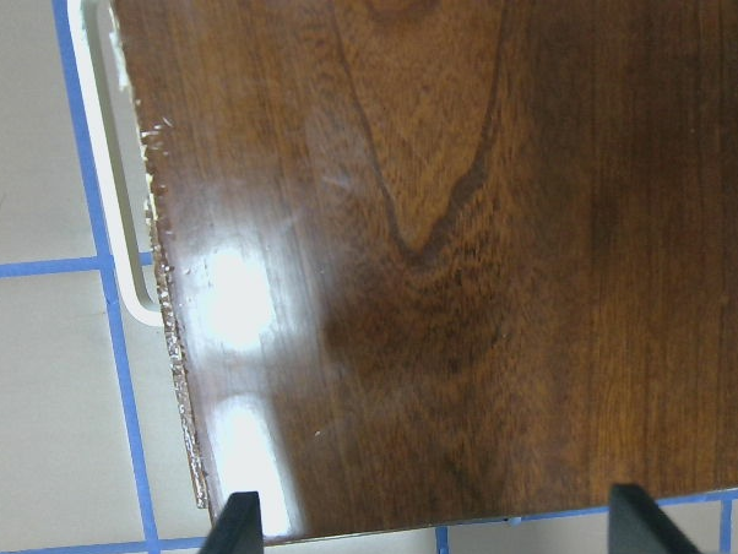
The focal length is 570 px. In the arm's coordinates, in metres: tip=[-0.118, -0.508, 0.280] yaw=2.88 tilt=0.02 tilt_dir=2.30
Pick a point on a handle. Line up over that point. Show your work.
Handle: pixel (107, 152)
Going straight down, the gripper lands at: (414, 411)
Offset right in the picture ≈ -0.156 m
Offset up in the picture ≈ 0.119 m
Picture right, in the arm's axes = (cos(yaw), sin(yaw)) = (cos(2.88), sin(2.88)) = (-0.966, 0.259)
Picture up, in the arm's axes = (-sin(yaw), cos(yaw)) = (-0.259, -0.966)
Move = offset right · picture right + offset up · picture up = -0.156 · (-0.966, 0.259) + 0.119 · (-0.259, -0.966) = (0.120, -0.155) m
Goal = tip + move = (-0.118, -0.508) + (0.120, -0.155) = (0.002, -0.663) m
Distance to move = √(0.120² + (-0.155)²) = 0.196 m
Lined up to begin with (within 0.02 m)? 0.196 ≥ 0.02, so no
